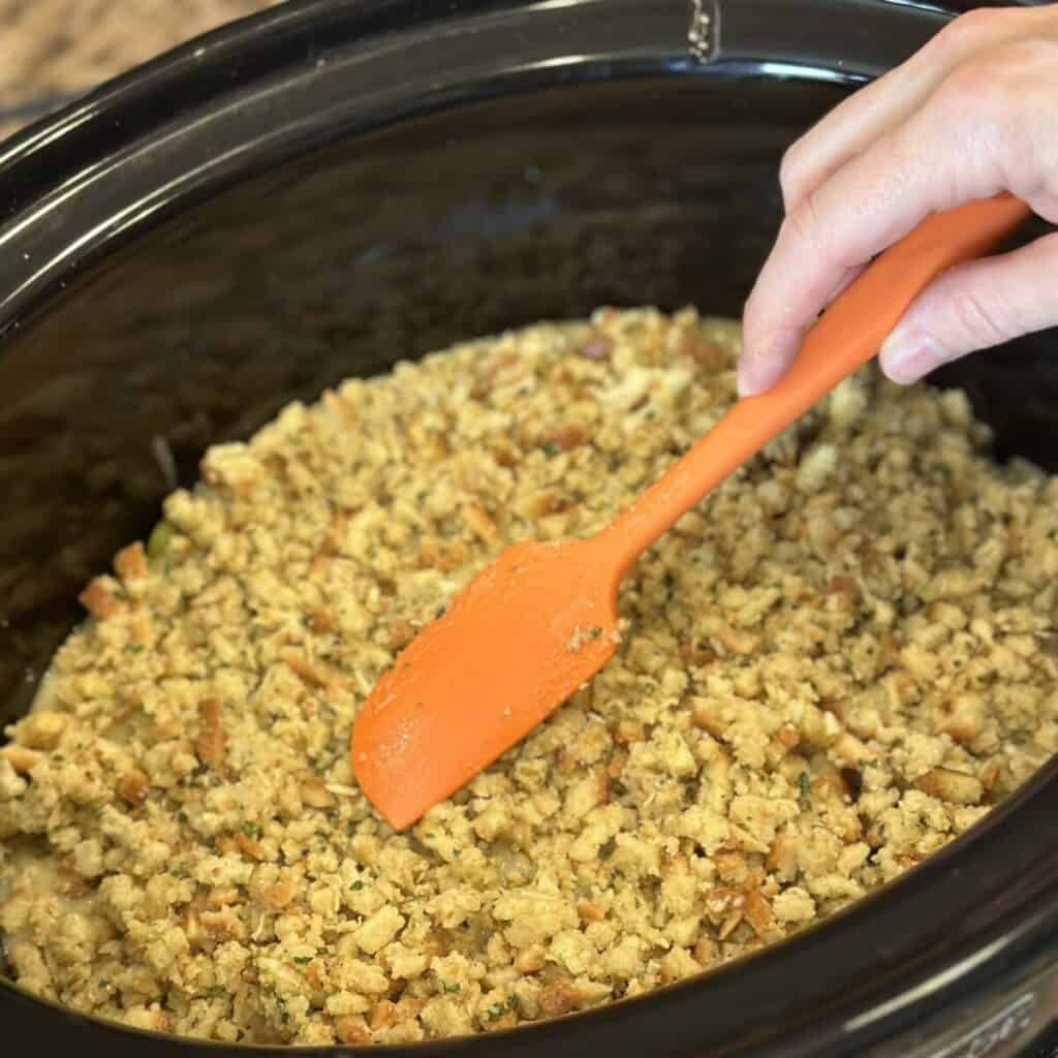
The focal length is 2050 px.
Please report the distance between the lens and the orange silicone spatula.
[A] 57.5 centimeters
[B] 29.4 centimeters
A
